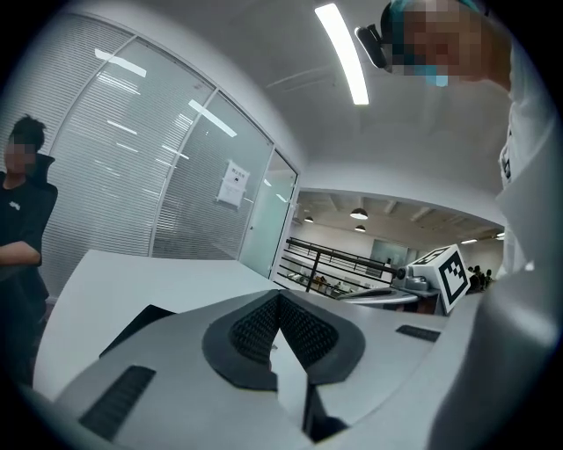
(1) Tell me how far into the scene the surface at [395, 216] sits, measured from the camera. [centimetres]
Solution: about 437.1 centimetres
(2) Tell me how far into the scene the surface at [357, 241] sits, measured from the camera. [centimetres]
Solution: about 499.5 centimetres
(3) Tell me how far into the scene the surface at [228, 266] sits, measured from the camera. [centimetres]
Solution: about 88.3 centimetres
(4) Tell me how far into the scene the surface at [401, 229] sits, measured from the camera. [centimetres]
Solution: about 413.4 centimetres
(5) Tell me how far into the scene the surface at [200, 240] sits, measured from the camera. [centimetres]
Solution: about 126.1 centimetres
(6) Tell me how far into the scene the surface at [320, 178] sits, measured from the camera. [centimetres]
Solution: about 245.2 centimetres
